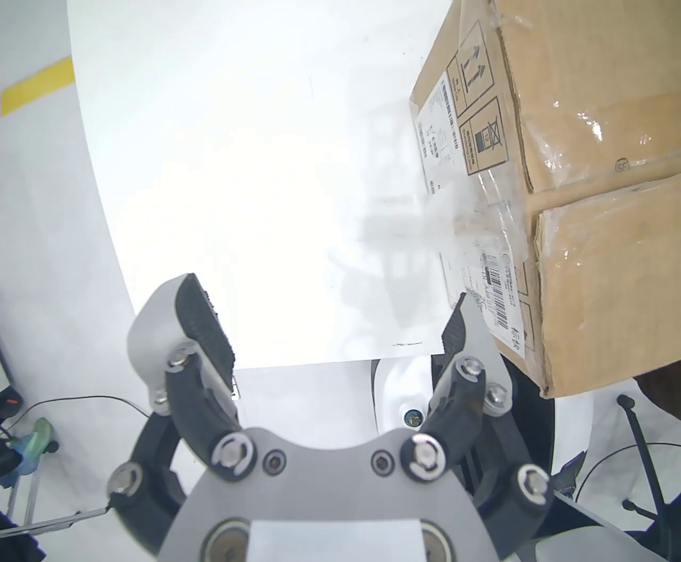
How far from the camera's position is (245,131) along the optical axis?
0.273 metres

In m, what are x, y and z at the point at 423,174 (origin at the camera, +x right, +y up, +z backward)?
(0.099, 0.118, -0.271)

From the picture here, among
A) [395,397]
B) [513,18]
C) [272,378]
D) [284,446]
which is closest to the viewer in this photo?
[284,446]

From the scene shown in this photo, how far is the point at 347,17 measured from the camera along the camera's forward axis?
240 mm

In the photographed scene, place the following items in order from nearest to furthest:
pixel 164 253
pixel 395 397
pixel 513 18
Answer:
pixel 513 18 → pixel 164 253 → pixel 395 397

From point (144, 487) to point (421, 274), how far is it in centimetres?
28.9

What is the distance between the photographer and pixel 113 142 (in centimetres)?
28.5

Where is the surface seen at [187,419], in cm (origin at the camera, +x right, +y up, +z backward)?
(-3.8, -3.5, -6.4)

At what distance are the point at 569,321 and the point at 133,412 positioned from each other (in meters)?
1.569

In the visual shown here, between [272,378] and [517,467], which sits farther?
[272,378]

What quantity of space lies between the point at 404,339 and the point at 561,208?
8.91 inches

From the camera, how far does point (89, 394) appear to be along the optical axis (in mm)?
1130

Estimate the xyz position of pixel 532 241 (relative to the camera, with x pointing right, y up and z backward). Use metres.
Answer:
(0.107, 0.023, -0.130)

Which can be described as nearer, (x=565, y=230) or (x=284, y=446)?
(x=284, y=446)

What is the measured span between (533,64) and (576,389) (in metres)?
0.183

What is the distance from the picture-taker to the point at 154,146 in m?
0.283

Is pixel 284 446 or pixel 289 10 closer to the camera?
pixel 284 446

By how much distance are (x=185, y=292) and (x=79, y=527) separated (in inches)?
101.02

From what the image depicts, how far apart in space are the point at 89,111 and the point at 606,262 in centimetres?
50.6

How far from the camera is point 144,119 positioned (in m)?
0.277

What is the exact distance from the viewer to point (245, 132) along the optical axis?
27.4 centimetres

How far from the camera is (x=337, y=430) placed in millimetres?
1059

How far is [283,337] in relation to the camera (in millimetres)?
329
